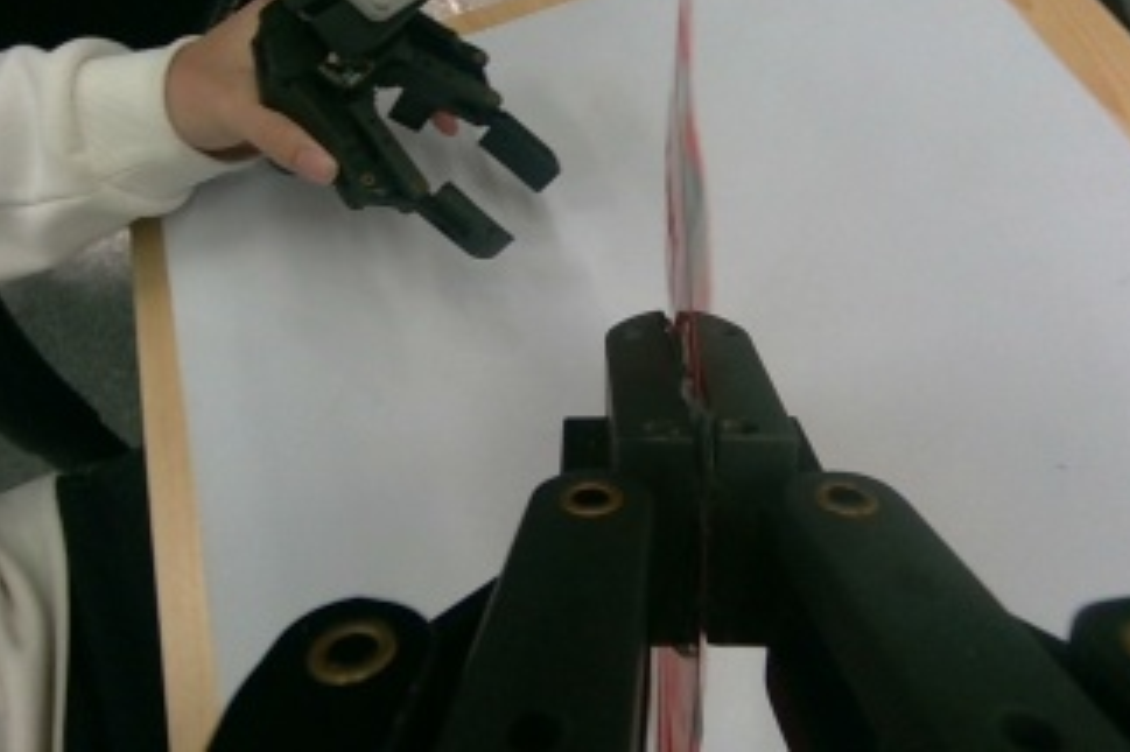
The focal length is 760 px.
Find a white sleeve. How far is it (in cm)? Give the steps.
Pixel: (29, 152)
Endpoints: (36, 50), (50, 263)
Apparent span = √((50 − 36)² + (263 − 50)²) = 213 px
True span ≈ 10.6 cm
Distance = focal length × true span / apparent span = 760 × 10.6 / 213 = 37.8 cm
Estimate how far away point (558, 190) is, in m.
0.407
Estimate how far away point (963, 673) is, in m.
0.052
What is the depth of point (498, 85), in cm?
44.0
